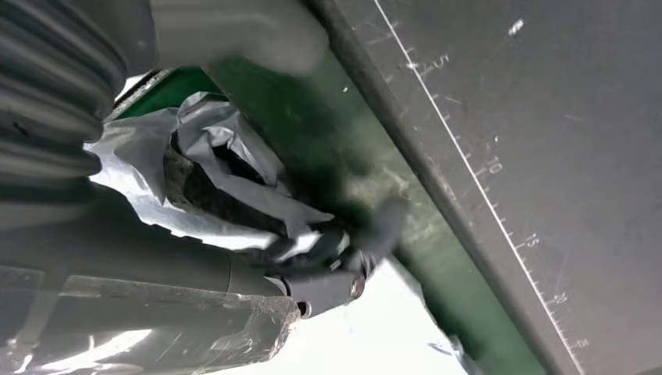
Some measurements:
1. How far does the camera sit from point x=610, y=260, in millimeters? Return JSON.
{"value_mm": 165}
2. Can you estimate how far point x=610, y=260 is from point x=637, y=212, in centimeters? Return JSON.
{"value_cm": 2.8}
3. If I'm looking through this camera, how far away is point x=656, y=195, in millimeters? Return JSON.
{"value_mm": 146}
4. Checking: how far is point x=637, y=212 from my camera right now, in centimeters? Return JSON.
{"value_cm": 15.1}
